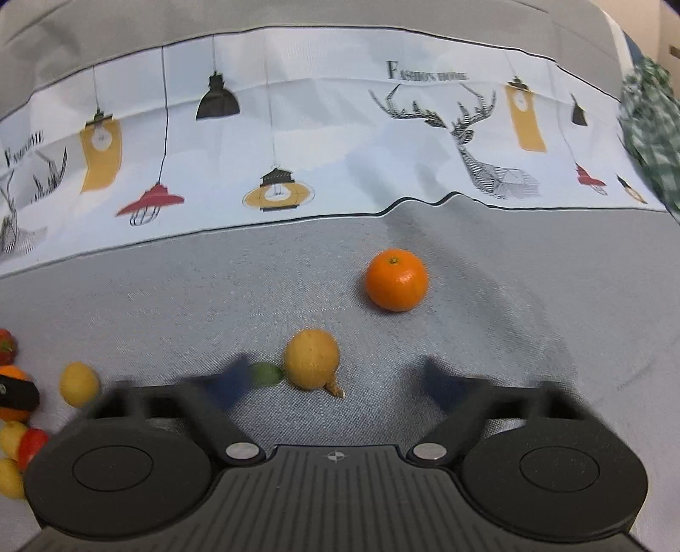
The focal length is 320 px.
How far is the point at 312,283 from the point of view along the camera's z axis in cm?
20.6

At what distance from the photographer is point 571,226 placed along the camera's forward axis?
27.1cm

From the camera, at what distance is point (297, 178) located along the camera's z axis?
0.302m

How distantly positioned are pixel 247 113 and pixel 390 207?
9.02 inches

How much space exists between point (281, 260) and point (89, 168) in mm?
332

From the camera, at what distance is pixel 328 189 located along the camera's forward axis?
0.946ft

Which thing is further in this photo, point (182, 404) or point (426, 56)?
point (426, 56)

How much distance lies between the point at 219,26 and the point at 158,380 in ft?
1.351

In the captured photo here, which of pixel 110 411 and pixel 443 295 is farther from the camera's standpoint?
pixel 443 295

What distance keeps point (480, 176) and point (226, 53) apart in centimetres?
34.9

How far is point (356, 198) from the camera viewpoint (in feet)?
0.912

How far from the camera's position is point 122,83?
0.277 m

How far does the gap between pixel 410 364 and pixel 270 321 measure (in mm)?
84

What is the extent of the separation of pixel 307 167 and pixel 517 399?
297mm

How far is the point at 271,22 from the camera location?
30.4 cm

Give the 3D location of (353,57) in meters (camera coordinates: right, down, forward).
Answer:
(0.021, -0.305, 0.347)

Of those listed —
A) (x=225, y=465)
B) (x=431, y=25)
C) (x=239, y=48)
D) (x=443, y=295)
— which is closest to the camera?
(x=225, y=465)

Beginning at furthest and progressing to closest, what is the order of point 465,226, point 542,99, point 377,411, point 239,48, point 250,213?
point 542,99
point 239,48
point 250,213
point 465,226
point 377,411

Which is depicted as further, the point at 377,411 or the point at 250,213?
the point at 250,213

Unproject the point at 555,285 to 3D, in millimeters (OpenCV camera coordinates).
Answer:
(165, 0, 202)

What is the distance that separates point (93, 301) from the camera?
7.50 inches

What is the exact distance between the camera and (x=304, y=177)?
30.3cm

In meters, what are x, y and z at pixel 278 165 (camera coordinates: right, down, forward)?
(-0.064, -0.127, 0.319)
